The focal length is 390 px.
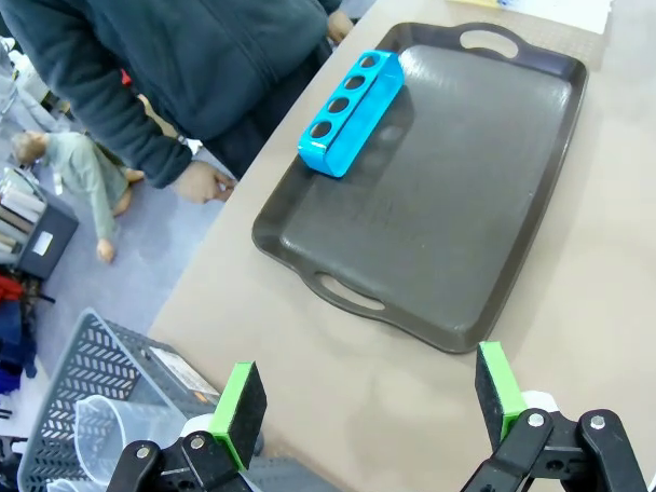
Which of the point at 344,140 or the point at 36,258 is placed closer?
the point at 344,140

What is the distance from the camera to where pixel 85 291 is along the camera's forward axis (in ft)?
6.671

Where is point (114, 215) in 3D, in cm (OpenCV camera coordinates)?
(-128.9, -19.1, 213.1)

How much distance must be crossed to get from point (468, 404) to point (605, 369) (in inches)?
5.32

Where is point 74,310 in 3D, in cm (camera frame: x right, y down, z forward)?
(-154.3, 38.3, 202.2)

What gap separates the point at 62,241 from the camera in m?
2.267

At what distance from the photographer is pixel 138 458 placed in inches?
3.21

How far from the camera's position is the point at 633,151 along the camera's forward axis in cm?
33.9

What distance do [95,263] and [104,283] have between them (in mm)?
201

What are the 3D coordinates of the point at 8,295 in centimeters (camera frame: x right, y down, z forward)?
(-210.6, 30.8, 194.8)

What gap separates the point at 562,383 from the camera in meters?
0.293

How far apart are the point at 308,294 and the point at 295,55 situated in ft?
1.345

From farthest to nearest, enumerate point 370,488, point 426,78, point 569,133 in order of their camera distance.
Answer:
point 426,78 > point 569,133 > point 370,488

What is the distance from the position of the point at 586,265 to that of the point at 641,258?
0.065 metres

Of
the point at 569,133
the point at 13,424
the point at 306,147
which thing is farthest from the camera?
the point at 13,424

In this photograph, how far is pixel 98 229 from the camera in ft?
6.345

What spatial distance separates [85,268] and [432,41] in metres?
2.359

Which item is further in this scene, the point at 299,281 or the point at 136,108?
the point at 136,108

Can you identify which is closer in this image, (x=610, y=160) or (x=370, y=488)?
(x=370, y=488)

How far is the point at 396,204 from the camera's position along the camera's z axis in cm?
42.0

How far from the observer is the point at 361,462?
0.334 metres

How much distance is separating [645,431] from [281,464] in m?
0.343

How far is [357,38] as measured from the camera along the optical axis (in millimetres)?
565
